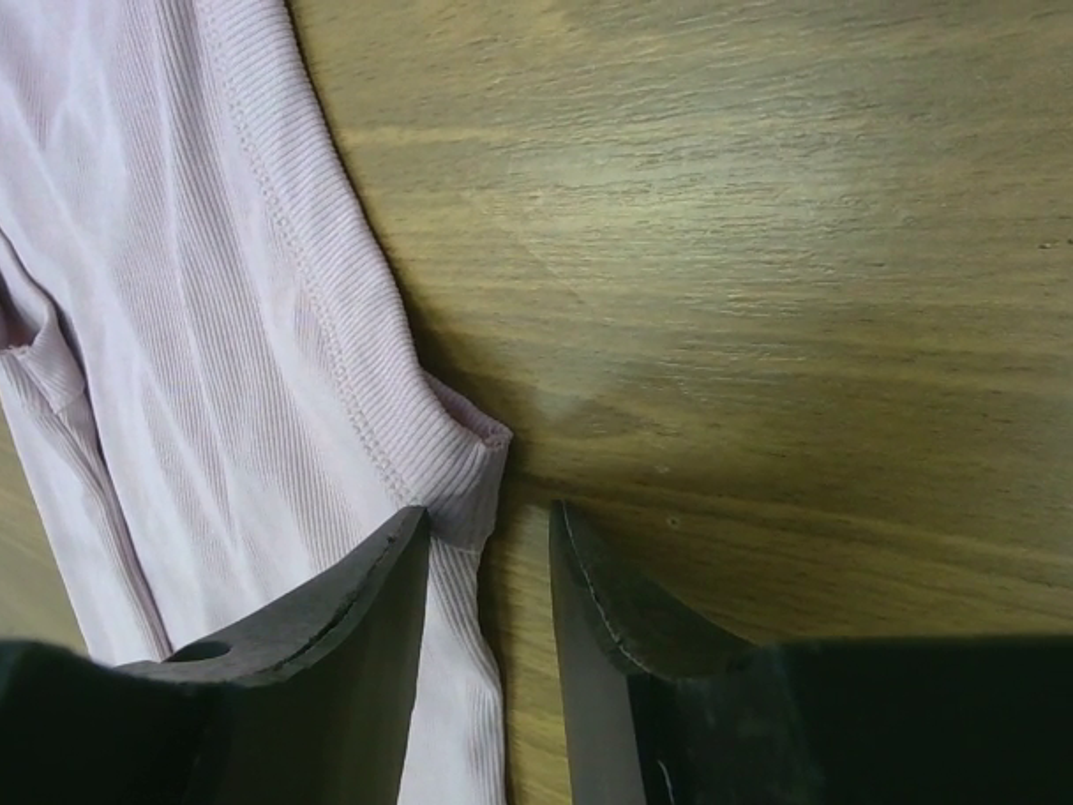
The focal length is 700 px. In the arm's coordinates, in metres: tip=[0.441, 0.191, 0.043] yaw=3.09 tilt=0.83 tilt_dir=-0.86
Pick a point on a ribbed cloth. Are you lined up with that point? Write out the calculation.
Ribbed cloth: pixel (223, 406)
Going straight down, the gripper lands at: (506, 508)
Gap right in the image ≈ -0.102 m
Gap up in the image ≈ 0.009 m
Image right, in the arm's axes = (cos(yaw), sin(yaw)) = (cos(3.09), sin(3.09)) = (-0.999, 0.052)
Image up, in the arm's axes = (-sin(yaw), cos(yaw)) = (-0.052, -0.999)
Move = gap right × image right + gap up × image up = -0.102 × (-0.999, 0.052) + 0.009 × (-0.052, -0.999) = (0.101, -0.014) m
Goal = tip + move = (0.441, 0.191) + (0.101, -0.014) = (0.542, 0.177) m
Length of the move = √(0.101² + (-0.014)²) = 0.102 m
Lined up (within 0.02 m)? 0.102 ≥ 0.02, so no
